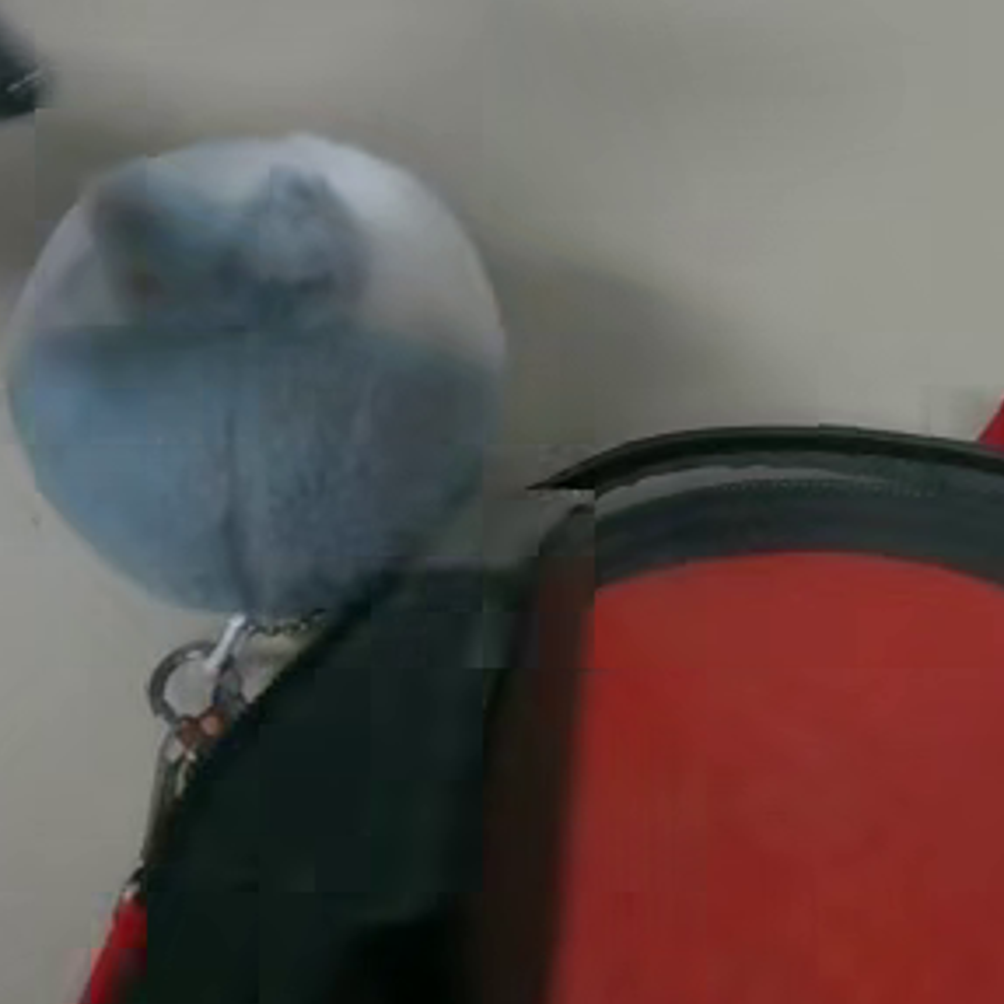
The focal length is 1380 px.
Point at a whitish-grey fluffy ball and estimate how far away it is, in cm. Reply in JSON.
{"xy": [257, 369], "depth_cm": 18.6}
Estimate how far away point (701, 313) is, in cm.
25.2
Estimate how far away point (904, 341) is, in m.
0.241
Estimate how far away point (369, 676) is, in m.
0.069
